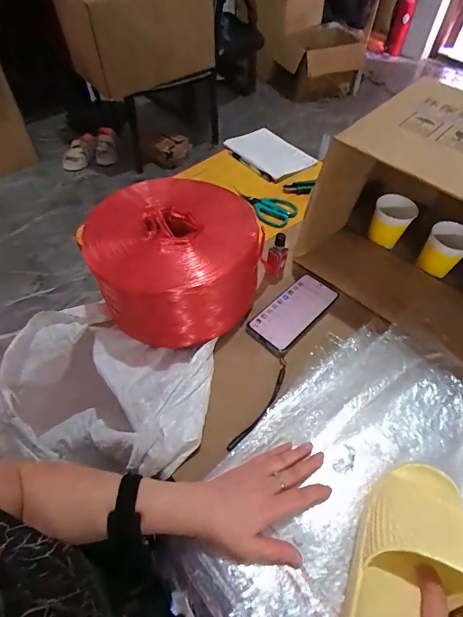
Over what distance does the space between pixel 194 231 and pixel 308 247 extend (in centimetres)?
22.5

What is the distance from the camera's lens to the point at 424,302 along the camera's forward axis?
0.71 meters

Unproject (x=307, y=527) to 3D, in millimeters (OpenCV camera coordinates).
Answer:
(90, 258, 431)

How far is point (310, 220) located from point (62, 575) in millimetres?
548

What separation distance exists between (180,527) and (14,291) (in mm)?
1485

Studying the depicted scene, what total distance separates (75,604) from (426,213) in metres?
0.71

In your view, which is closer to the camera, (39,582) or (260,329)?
(39,582)

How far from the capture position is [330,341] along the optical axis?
23.40 inches

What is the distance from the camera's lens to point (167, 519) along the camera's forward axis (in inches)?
15.77

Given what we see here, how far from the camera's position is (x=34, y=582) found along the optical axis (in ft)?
0.78

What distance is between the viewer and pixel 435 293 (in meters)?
0.70

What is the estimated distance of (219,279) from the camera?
477 mm

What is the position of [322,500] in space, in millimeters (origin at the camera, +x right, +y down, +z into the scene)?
(109, 231, 441)

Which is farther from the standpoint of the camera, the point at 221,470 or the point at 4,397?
the point at 4,397

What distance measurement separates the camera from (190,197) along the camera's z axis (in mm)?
618

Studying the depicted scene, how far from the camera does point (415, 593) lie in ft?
1.25

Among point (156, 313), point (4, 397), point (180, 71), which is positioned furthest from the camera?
point (180, 71)

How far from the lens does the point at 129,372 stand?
0.54m

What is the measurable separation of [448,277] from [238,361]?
0.43 meters

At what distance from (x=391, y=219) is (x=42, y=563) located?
2.261 feet

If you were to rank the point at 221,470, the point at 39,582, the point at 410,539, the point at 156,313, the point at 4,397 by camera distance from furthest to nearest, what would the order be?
the point at 4,397 > the point at 156,313 > the point at 221,470 > the point at 410,539 > the point at 39,582

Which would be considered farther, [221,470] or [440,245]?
[440,245]

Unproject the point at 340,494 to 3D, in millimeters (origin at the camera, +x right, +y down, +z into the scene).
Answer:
(135, 231, 454)
